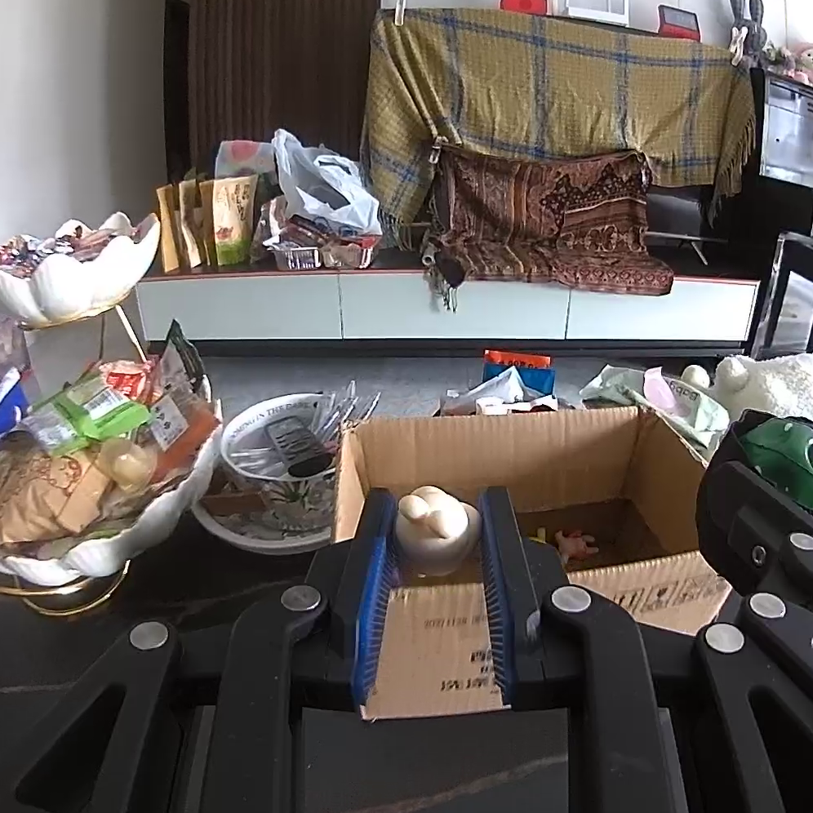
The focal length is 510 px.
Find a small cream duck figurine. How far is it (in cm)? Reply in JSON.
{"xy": [435, 529], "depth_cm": 9.9}
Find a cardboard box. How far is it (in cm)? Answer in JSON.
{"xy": [616, 474], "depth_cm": 36.3}
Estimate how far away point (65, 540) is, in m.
0.26
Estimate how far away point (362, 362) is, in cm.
149.3
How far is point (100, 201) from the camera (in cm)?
244.7
